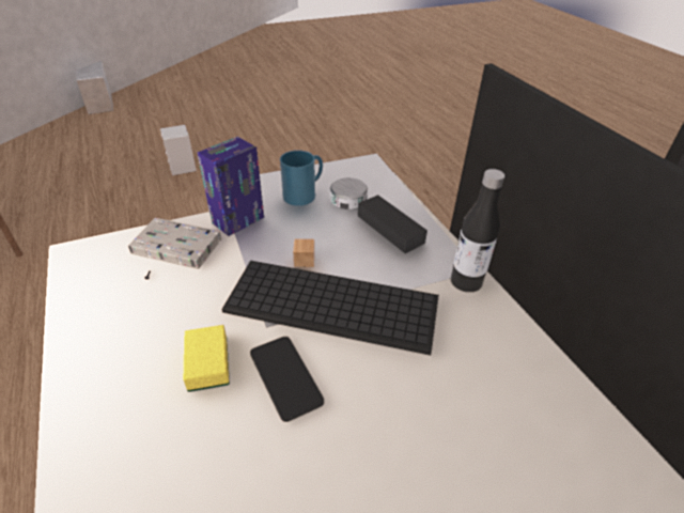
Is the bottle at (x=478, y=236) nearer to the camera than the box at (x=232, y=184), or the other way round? the bottle
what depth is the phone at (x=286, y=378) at 28.2 inches
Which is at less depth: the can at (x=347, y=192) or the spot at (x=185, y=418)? the spot at (x=185, y=418)
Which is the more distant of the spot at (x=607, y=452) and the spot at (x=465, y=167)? the spot at (x=465, y=167)
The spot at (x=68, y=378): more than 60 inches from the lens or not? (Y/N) N
